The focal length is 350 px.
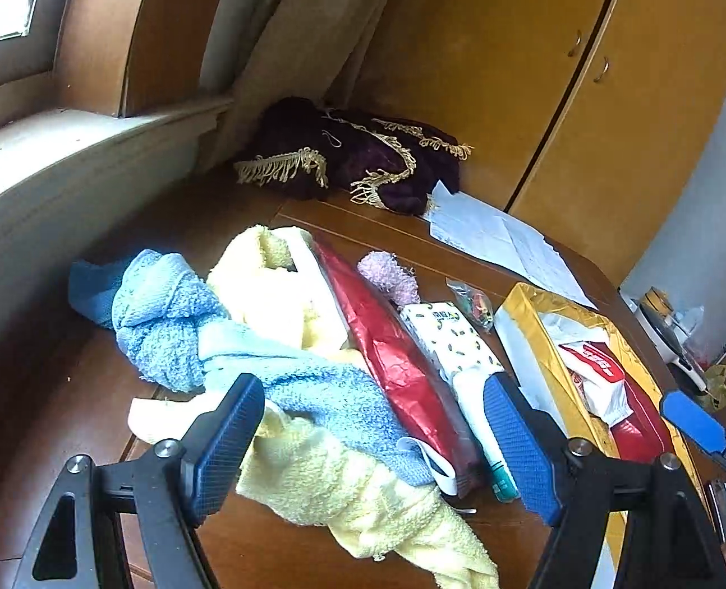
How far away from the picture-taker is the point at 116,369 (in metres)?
0.152

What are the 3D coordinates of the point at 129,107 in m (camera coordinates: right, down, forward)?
(-0.167, -0.130, 0.176)

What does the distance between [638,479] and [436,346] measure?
173 mm

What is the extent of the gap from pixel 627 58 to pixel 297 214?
0.728 meters

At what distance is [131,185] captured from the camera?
0.232 m

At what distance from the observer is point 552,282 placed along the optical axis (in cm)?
47.4

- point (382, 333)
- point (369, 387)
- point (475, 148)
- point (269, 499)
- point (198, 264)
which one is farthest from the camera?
point (475, 148)

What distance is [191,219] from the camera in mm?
279

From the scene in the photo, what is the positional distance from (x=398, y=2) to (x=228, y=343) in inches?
25.83

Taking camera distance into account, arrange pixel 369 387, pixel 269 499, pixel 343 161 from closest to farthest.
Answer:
pixel 269 499 < pixel 369 387 < pixel 343 161

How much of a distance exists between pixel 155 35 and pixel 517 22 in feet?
2.057

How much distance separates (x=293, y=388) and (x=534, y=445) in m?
0.091

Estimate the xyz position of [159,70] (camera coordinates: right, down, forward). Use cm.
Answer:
(-15.5, -16.6, 18.5)

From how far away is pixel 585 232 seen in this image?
0.681 meters

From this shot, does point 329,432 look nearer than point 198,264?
Yes

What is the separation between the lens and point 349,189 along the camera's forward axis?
0.432 meters

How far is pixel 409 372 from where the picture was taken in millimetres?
161

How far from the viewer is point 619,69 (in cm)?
44.0

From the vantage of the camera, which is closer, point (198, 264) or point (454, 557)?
point (454, 557)

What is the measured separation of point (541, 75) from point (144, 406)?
2.498ft

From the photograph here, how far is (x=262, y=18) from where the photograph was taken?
0.265 meters

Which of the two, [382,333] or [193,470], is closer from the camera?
[193,470]

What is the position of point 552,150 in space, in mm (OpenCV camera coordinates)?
(386, -293, 585)
